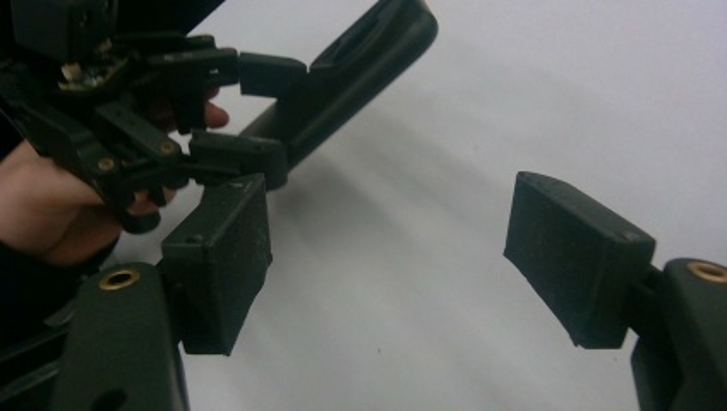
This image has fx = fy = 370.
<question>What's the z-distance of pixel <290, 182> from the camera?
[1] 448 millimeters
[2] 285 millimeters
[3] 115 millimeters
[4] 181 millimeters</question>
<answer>2</answer>
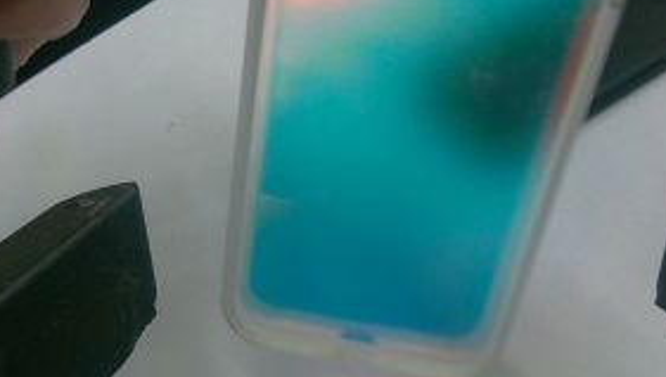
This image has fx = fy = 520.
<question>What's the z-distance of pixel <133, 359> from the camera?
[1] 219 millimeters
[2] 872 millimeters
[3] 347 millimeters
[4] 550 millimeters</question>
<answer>1</answer>
